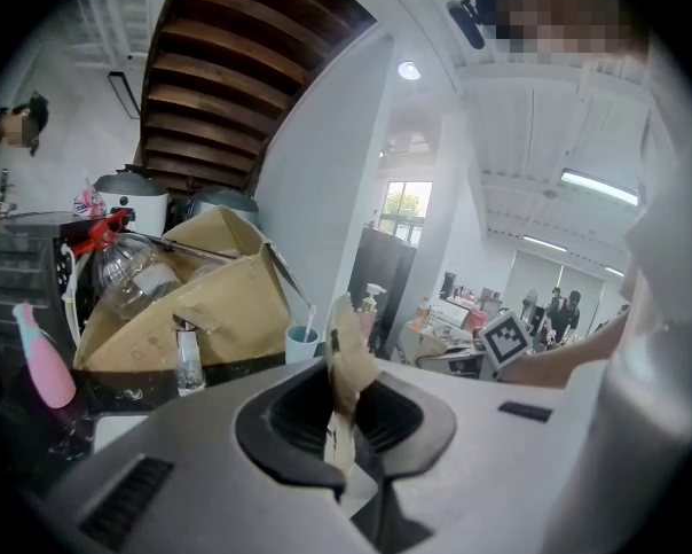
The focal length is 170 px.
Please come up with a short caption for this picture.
A gripper at work beside a cluttered counter beneath a wooden staircase.
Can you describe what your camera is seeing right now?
I'm looking over a gripper with dark, curved jaws and a torn-looking tan piece between them. On a dark, wet-looking counter there's an open cardboard box, a clear plastic container with a red top, a pink bottle and a light blue cup. Behind that is a bright white room with a wooden staircase overhead, and a few people in the distance.
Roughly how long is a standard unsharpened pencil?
A standard new pencil is about 19 centimetres long, or roughly 7.5 inches.
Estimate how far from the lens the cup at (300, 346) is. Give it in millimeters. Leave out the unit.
369
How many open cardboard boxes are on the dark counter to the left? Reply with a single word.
One
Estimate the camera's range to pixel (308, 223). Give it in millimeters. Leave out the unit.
1025
